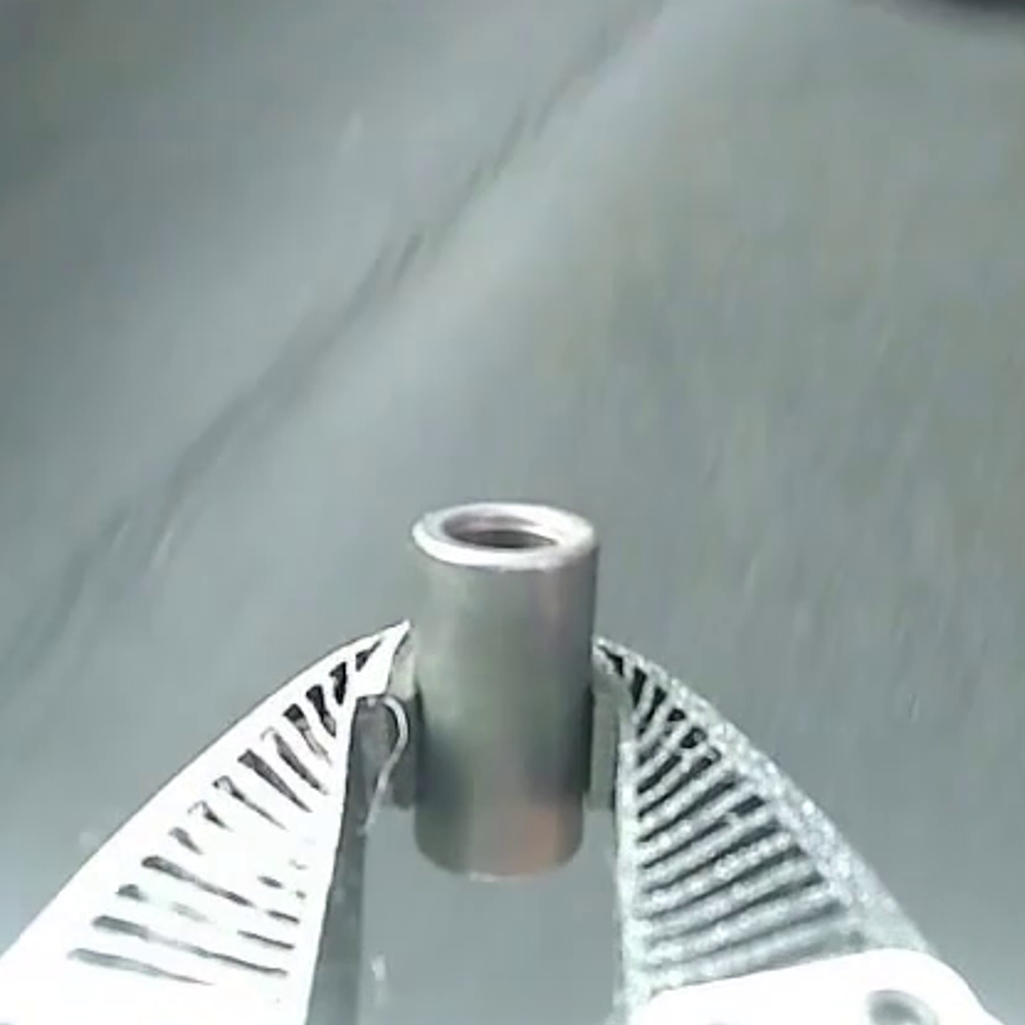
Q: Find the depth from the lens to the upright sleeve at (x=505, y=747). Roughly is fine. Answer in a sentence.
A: That's 5 inches.
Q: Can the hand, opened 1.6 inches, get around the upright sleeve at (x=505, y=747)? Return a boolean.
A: True
